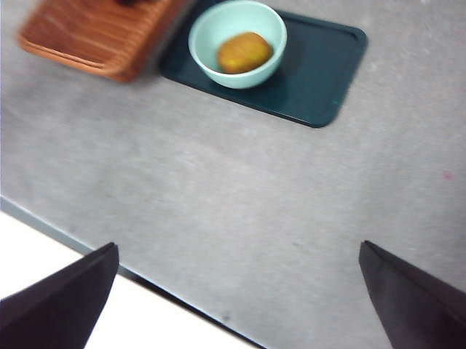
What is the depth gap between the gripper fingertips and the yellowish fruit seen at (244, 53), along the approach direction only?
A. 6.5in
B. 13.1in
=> B
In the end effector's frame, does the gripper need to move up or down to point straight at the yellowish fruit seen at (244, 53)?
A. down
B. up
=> B
